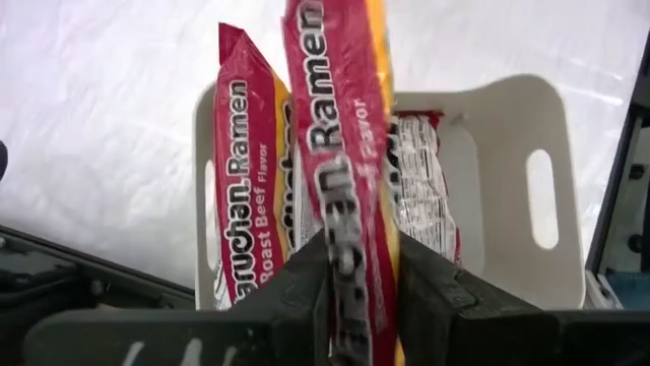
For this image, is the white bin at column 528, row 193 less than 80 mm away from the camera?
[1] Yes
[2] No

[2]

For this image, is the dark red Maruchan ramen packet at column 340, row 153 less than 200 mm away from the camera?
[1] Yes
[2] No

[1]

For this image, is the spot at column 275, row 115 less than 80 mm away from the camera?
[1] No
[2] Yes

[1]

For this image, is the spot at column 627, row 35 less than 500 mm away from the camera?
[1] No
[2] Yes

[2]

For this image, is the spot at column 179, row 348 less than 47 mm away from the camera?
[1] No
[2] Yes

[2]

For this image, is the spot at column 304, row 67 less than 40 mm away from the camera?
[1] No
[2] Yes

[1]

